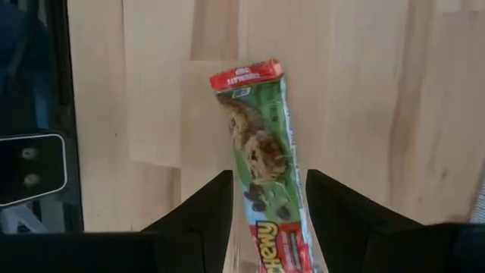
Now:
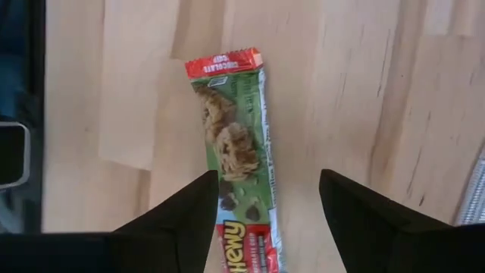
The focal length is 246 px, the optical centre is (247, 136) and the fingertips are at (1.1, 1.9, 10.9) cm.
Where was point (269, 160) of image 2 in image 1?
[295, 163]
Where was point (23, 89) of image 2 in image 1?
[55, 101]
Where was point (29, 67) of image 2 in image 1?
[58, 80]
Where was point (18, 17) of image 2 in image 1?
[43, 33]
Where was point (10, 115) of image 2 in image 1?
[46, 127]
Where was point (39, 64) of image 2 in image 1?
[66, 76]
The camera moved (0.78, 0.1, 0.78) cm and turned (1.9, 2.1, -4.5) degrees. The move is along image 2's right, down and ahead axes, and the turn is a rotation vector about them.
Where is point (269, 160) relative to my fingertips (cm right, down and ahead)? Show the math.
In image 1: (295, 163)
Lens distortion: small
Without the rotation = (295, 163) rotated by (-1.9, -2.1, 4.5) degrees = (283, 174)
Shift in x = 283 − 269 = 14 px
Pixels from centre = 283 − 247 = 36 px
Depth = (focal length × move right − pixels from centre × move ahead) ÷ shift = (246 × 0.78 − 36 × 0.78) ÷ 14 = (191.88 − 28.08) ÷ 14 = 163.8 ÷ 14 = 11.7 cm
Right of the camera = (x − centre x) × depth ÷ focal length = (269 − 247) × 11.7 ÷ 246 = 1.0 cm
Down from the camera = (y − centre y) × depth ÷ focal length = (160 − 136) × 11.7 ÷ 246 = 1.1 cm
From the fingertips = (right, down, depth) − fingertips = (1.0, 1.1, 11.7) − (1.1, 1.9, 10.9) = (-0.1, -0.8, 0.8) cm
Between the fingers? maybe
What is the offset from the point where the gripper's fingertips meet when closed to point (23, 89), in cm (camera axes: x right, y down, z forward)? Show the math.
In image 1: (55, 101)
Lens distortion: small
Without the rotation = (55, 101) rotated by (-1.9, -2.1, 4.5) degrees = (44, 93)
Shift in x = 44 − 23 = 21 px
Pixels from centre = 44 − 247 = -203 px
Depth = (focal length × move right − pixels from centre × move ahead) ÷ shift = (246 × 0.78 − (-203) × 0.78) ÷ 21 = (191.88 − (-158.34)) ÷ 21 = 350.22 ÷ 21 = 16.7 cm
Right of the camera ≈ -15.4 cm
Down from the camera ≈ -3.2 cm
From the fingertips = (right, down, depth) − fingertips = (-15.4, -3.2, 16.7) − (1.1, 1.9, 10.9) = (-16.5, -5.1, 5.8) cm
Between the fingers? no
